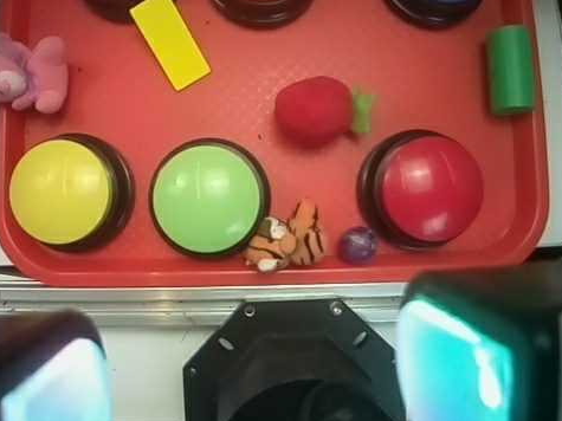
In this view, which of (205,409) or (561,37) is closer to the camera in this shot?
(205,409)

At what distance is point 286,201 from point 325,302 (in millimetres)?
76

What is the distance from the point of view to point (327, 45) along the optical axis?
291 mm

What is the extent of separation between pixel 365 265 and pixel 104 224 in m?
0.183

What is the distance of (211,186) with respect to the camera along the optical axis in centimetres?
25.0

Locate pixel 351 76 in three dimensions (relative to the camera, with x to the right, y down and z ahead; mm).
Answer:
(54, -101, 292)

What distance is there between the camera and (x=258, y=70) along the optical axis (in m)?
0.287

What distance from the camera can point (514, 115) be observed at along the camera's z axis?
0.301m

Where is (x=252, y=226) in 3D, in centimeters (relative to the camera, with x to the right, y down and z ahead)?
(-1.9, 1.1, 25.8)

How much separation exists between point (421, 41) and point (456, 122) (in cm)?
6.8

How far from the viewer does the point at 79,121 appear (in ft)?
0.910

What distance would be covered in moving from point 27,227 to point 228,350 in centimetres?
15.9

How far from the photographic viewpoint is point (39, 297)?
272 millimetres

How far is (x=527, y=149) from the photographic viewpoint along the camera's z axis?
0.974 feet

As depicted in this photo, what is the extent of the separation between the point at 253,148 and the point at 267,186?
31 millimetres

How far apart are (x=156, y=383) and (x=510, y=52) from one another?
35.6cm

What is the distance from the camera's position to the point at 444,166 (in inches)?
10.30

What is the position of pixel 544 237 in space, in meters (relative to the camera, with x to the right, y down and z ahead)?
(0.212, 0.022, 0.313)

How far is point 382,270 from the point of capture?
28.2 cm

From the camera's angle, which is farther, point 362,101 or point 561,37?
point 561,37
